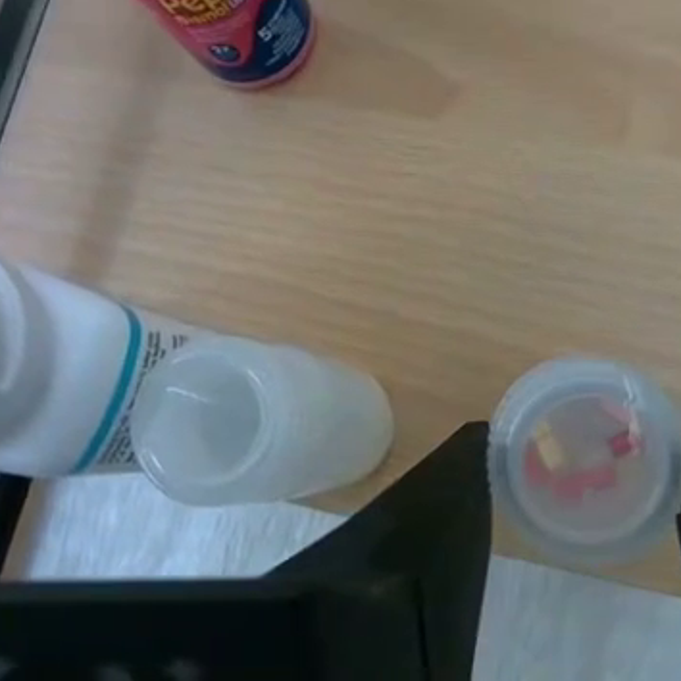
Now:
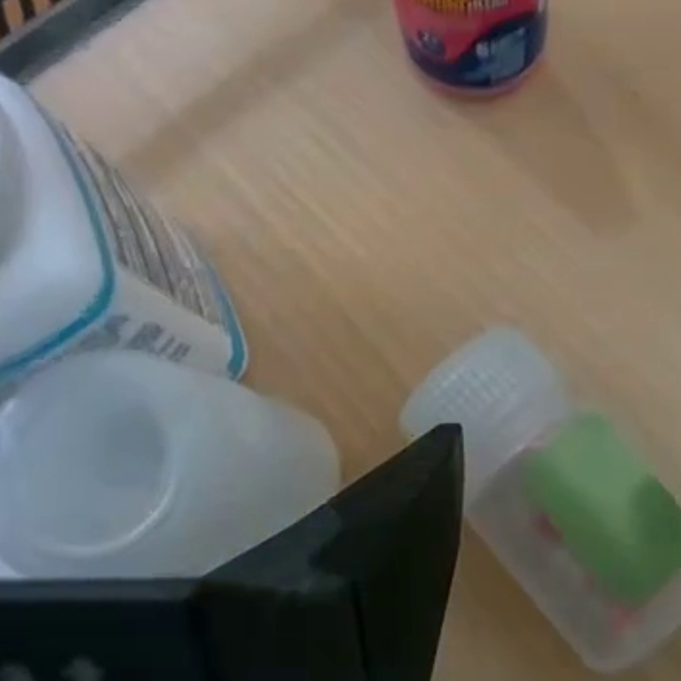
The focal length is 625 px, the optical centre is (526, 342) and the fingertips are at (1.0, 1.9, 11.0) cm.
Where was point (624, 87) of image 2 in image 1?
out of view
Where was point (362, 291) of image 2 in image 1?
[302, 265]
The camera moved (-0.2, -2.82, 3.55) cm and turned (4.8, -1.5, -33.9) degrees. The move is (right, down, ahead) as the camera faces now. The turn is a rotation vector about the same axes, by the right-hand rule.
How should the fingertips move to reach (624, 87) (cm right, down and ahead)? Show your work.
Match in image 1: out of view, so can't triangulate
Depth by eye ≈ 17.7 cm
Right of the camera = (x − centre x) × depth ÷ focal length = (624 − 526) × 17.7 ÷ 625 = 2.8 cm
Down from the camera = (y − centre y) × depth ÷ focal length = (87 − 342) × 17.7 ÷ 625 = -7.2 cm
Offset = (right, down, depth) − fingertips = (2.8, -7.2, 17.7) − (1.0, 1.9, 11.0) = (1.8, -9.1, 6.7) cm
Between the fingers? no
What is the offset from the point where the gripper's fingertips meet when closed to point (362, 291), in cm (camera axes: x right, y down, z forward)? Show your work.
Match in image 1: (302, 265)
Lens distortion: small
Corrected for the turn = (302, 265) rotated by (-4.8, 1.5, 33.9) degrees = (387, 211)
Shift in y = 211 − 291 = -80 px
Pixels from centre = 211 − 342 = -131 px
Depth = (focal length × move down − pixels from centre × move ahead) ÷ shift = (625 × (-2.82) − (-131) × 3.55) ÷ (-80) = (-1762.5 − (-465.05)) ÷ (-80) = -1297.45 ÷ (-80) = 16.2 cm
Right of the camera = (x − centre x) × depth ÷ focal length = (362 − 526) × 16.2 ÷ 625 = -4.3 cm
Down from the camera = (y − centre y) × depth ÷ focal length = (291 − 342) × 16.2 ÷ 625 = -1.3 cm
Offset = (right, down, depth) − fingertips = (-4.3, -1.3, 16.2) − (1.0, 1.9, 11.0) = (-5.3, -3.2, 5.2) cm
Between the fingers? no
